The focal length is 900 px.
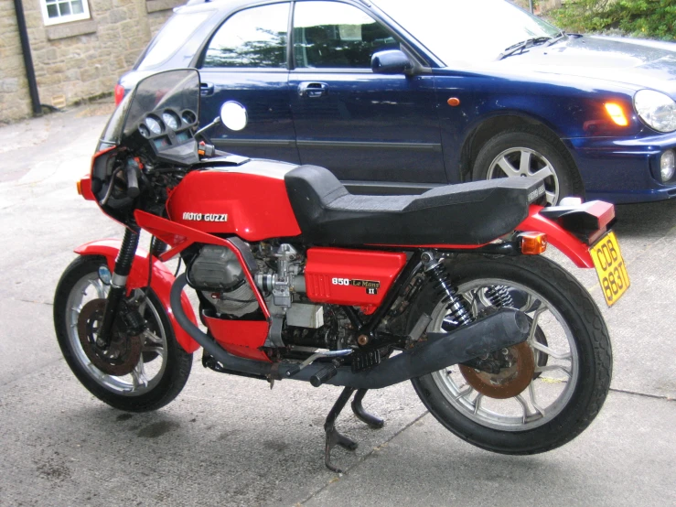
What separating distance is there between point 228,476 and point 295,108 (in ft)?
12.4

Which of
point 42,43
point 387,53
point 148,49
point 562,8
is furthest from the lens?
point 42,43

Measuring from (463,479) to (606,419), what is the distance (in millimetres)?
742

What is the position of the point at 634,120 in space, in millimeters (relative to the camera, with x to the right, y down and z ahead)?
(1871, -840, 5711)

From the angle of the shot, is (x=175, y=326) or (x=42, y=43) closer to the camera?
(x=175, y=326)

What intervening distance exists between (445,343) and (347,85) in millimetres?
3666

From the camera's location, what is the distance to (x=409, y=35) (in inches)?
254

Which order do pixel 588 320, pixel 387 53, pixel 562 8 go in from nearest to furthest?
pixel 588 320 → pixel 387 53 → pixel 562 8

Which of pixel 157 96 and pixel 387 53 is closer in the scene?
pixel 157 96

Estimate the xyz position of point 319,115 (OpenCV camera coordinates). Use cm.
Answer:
(-14, -103, 676)

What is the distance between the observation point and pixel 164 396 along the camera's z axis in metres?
4.16

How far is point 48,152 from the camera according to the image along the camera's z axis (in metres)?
12.0

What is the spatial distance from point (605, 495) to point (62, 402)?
2661 millimetres

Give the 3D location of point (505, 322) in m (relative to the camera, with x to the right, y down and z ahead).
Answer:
(0.60, 0.25, 3.23)

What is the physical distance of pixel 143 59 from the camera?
7.71 m

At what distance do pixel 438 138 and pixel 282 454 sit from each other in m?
3.26

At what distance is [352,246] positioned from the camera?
3.42 meters

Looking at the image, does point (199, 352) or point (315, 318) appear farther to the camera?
point (199, 352)

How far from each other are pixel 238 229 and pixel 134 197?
17.3 inches

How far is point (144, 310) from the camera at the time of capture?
161 inches

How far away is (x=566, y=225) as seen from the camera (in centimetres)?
325

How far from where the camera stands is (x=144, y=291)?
4012mm

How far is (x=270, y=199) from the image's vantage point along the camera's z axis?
348cm
